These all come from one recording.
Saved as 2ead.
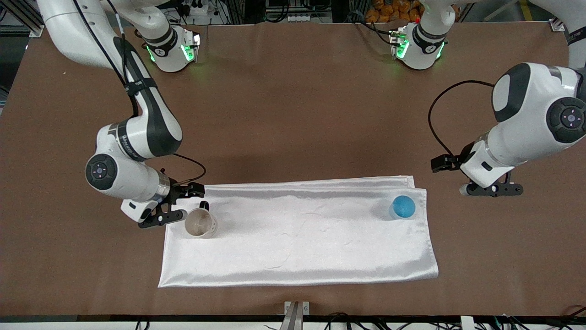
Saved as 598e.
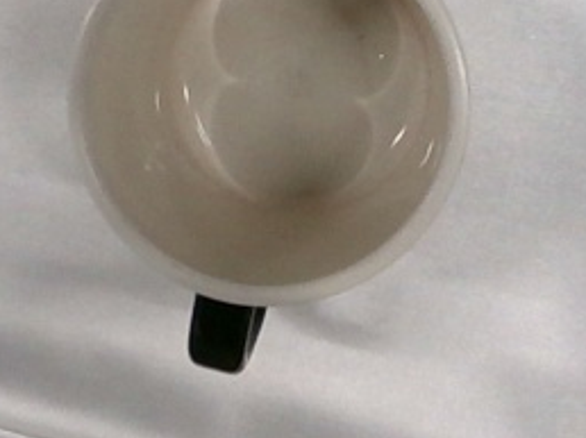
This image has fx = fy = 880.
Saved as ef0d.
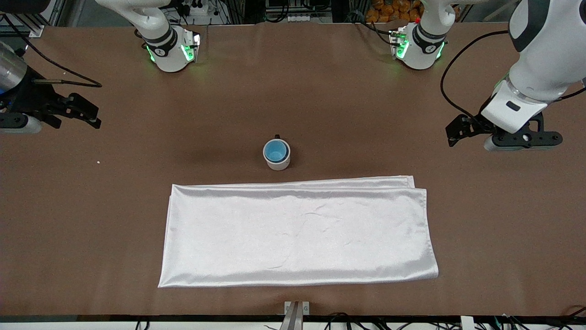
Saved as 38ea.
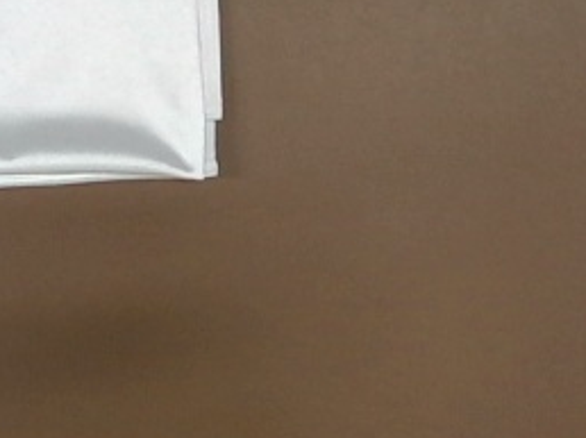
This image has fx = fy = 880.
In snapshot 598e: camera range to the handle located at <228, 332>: 10 inches
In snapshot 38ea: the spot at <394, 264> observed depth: 24 inches
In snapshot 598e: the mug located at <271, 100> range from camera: 11 inches
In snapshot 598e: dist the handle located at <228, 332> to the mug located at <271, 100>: 3 inches
